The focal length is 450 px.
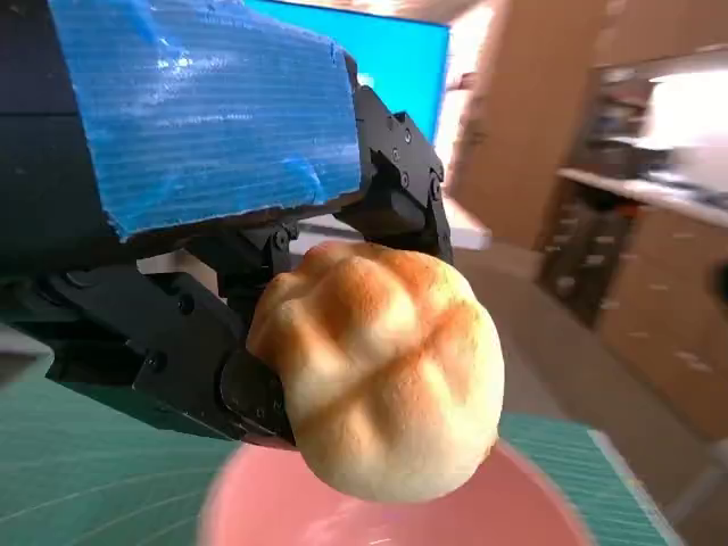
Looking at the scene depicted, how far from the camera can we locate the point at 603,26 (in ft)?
9.807

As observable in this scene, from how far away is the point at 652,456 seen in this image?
1.568m

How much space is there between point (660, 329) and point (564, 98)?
1.934 metres

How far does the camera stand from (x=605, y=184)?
2.701 m

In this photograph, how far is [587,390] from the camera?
192.0 cm

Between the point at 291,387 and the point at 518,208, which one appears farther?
the point at 518,208

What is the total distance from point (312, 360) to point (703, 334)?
2198 mm

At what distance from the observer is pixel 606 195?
2.699 m

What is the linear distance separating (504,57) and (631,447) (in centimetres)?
280.5

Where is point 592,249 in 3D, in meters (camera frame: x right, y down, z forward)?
(1.396, -0.159, 2.701)

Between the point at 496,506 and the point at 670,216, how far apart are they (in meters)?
2.317

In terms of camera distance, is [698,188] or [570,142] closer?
[698,188]

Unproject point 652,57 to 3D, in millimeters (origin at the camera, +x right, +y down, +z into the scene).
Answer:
(1608, -1213, 2451)

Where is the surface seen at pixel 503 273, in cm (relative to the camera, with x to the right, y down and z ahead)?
(104.1, -1.6, 329.9)

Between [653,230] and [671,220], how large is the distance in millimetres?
108

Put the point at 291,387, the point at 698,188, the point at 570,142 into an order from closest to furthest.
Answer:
the point at 291,387
the point at 698,188
the point at 570,142

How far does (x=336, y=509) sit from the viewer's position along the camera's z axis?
290 mm

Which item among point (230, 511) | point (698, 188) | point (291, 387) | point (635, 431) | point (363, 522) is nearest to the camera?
point (291, 387)

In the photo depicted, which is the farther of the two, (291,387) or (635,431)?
(635,431)

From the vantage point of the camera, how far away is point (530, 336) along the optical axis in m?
2.352

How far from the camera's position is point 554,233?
3158 mm

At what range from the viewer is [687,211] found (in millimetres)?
1995
